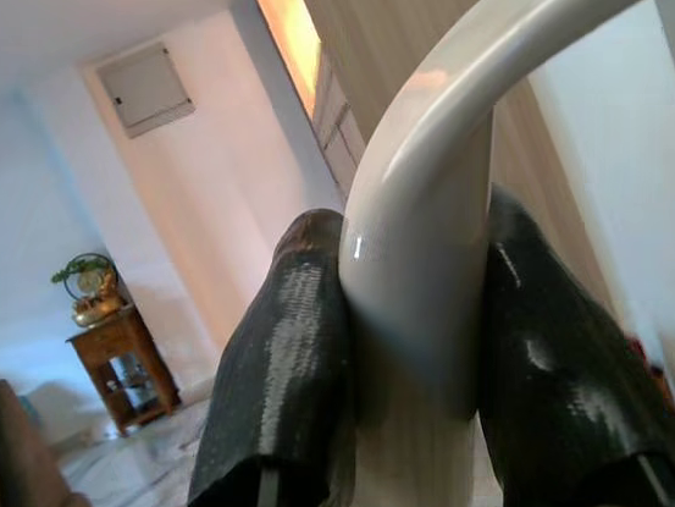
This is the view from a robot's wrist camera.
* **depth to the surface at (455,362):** 6.9cm
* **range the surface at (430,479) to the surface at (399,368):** 2.4cm
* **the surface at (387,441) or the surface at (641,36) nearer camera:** the surface at (387,441)
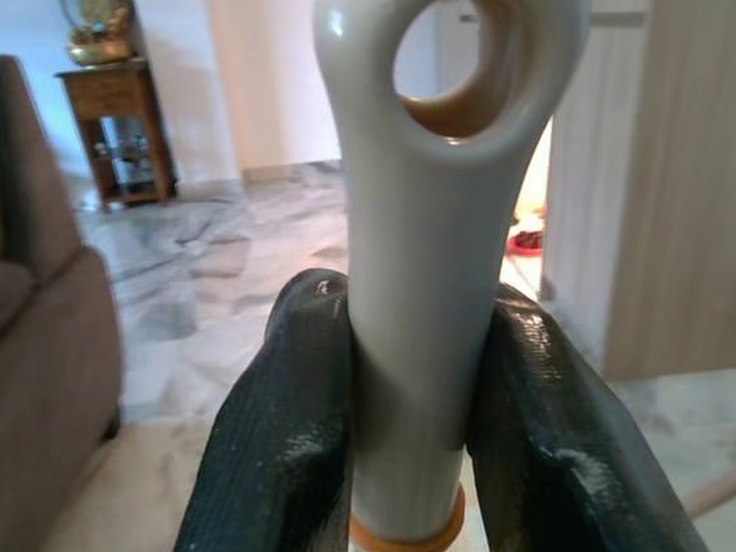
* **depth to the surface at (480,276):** 6.9cm
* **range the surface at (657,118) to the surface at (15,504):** 120.0cm
